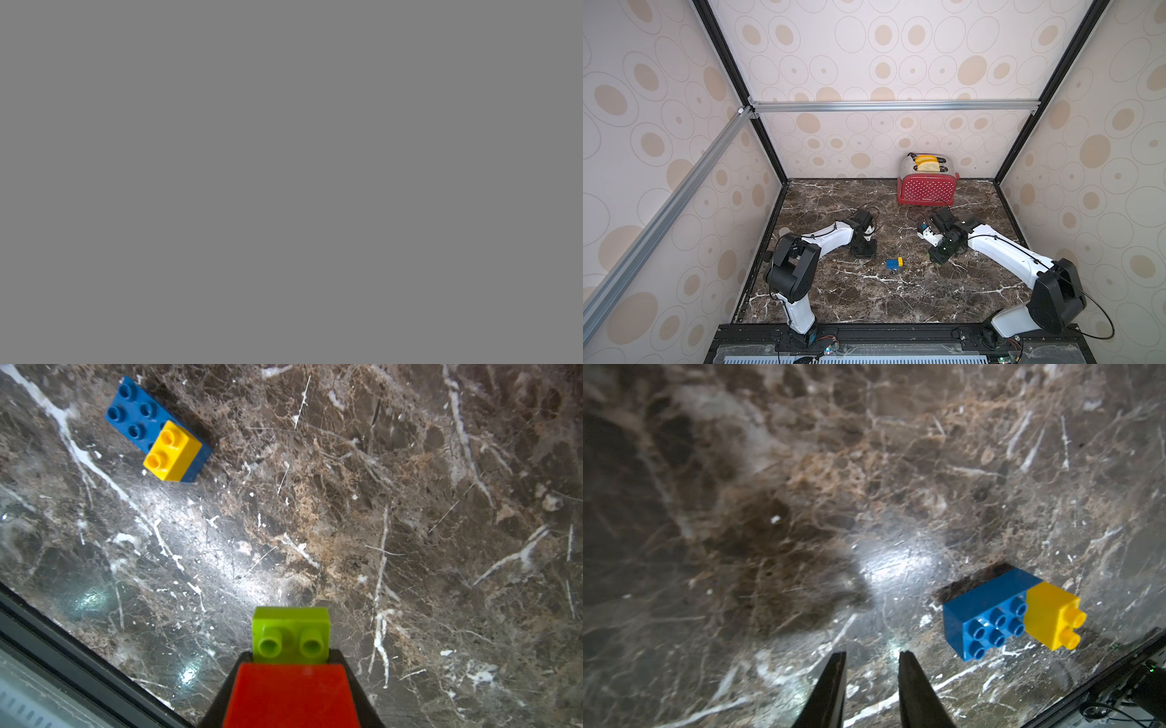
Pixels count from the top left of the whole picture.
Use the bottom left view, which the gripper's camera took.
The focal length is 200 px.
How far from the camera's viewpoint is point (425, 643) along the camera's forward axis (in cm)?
20.0

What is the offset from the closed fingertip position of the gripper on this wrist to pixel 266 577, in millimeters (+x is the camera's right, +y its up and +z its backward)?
(-23, 23, -93)

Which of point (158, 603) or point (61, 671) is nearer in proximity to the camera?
point (158, 603)

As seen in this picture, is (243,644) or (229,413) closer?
(229,413)

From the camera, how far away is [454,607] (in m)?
0.19

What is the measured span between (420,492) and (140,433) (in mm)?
215

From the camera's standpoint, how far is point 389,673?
20.9cm

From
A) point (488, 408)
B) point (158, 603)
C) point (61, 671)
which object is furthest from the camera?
point (61, 671)

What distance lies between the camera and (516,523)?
0.17 metres

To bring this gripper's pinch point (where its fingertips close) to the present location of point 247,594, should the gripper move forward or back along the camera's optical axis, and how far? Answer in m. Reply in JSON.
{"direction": "forward", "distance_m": 0.098}

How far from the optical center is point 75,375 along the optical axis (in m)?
0.15

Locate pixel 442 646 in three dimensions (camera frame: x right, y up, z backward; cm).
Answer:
(15.0, -9.3, -20.1)

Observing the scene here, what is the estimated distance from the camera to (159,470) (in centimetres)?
13.0

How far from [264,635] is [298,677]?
0.067ft

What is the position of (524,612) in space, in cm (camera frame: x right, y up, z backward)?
(21.9, -5.9, -19.0)

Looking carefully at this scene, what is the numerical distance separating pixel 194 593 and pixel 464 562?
0.811 ft

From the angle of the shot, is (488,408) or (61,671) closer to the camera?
(488,408)

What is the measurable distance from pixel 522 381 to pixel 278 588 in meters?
0.24

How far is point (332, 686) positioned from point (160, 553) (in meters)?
0.18

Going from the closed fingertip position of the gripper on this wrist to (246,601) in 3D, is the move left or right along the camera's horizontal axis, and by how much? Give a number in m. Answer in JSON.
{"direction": "left", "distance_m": 0.042}

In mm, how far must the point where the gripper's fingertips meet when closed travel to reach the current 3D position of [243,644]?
127

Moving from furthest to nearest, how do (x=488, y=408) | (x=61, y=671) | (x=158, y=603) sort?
(x=61, y=671) > (x=158, y=603) > (x=488, y=408)

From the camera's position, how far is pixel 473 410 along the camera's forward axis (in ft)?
0.51

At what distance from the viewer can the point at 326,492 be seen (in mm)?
170

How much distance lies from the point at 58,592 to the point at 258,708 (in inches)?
10.18

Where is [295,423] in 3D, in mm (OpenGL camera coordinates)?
(4, 88, -159)

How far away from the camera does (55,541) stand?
18.6 cm
